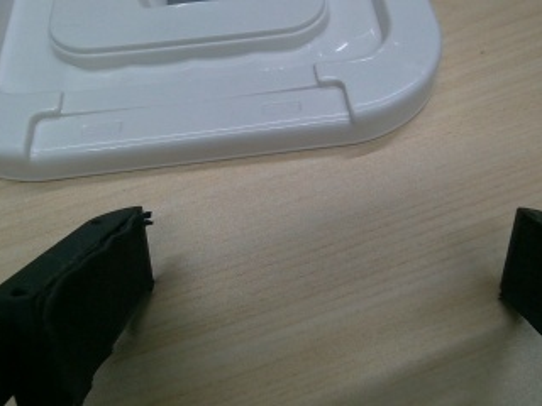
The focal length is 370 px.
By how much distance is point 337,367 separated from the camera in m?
0.086

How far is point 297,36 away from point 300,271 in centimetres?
7.8

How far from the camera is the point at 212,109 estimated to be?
110 millimetres

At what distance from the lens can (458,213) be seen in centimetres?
10.1

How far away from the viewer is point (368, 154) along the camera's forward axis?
0.112 metres

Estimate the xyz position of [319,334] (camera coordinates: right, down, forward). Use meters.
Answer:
(0.012, 0.032, 0.090)

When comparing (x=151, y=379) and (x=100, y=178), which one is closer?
(x=151, y=379)

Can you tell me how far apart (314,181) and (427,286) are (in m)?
0.042

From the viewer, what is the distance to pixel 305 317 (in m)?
0.092

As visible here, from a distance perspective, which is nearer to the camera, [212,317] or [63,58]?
[212,317]

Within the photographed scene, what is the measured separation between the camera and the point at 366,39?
0.125m

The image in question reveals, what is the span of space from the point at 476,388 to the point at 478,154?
2.60 inches

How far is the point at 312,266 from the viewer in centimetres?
9.7

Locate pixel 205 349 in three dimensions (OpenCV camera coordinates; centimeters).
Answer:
(-1.6, 3.6, 9.0)

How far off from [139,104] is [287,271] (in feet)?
0.219

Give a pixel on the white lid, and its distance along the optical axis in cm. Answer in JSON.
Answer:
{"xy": [178, 80], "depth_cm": 12.3}

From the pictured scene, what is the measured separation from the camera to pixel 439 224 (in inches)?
3.94
